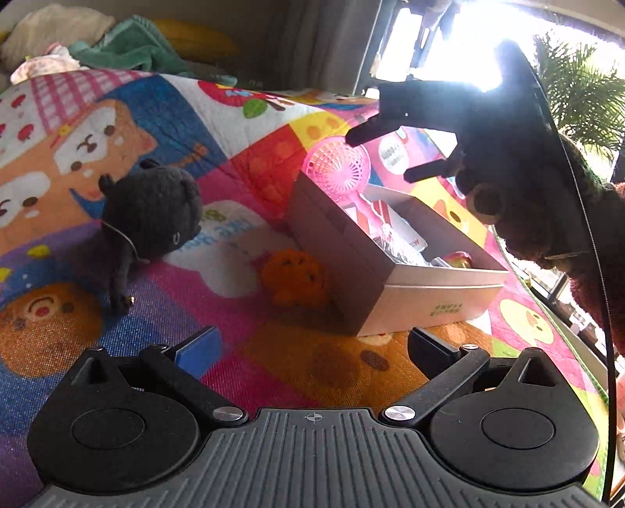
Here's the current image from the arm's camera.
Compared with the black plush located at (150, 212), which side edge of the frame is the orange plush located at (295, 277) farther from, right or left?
left

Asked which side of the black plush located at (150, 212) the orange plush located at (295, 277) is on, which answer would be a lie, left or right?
left

